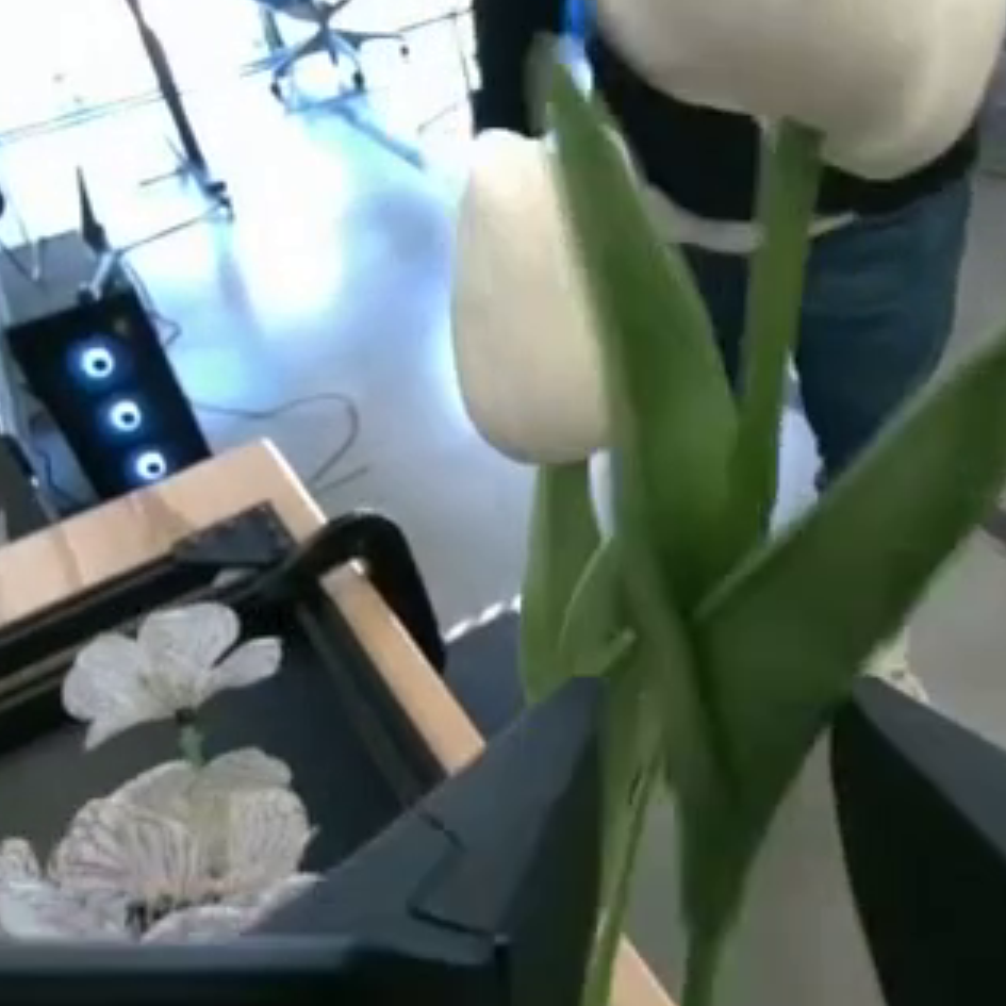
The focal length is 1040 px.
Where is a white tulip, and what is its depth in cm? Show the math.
Position in the image: (525, 336)
Endpoints: (504, 133), (538, 460)
Size in the image = sqrt((538 - 504)^2 + (460 - 133)^2) = 329 px
Actual size ≈ 4.5 cm
Depth = focal length * actual size / size in the image = 1040 * 4.5 / 329 = 14.2 cm
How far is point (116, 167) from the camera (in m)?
3.875
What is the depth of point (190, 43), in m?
4.067
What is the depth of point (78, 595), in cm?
57.2
